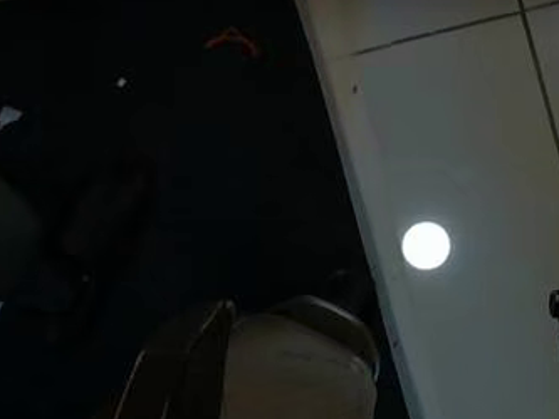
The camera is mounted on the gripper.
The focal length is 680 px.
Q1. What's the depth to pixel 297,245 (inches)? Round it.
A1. 27 inches

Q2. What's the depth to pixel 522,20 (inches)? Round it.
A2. 25 inches

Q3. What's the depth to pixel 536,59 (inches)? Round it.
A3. 25 inches

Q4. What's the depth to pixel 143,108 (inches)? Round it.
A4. 27 inches

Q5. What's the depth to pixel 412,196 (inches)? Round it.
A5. 26 inches

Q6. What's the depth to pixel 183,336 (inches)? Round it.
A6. 4 inches

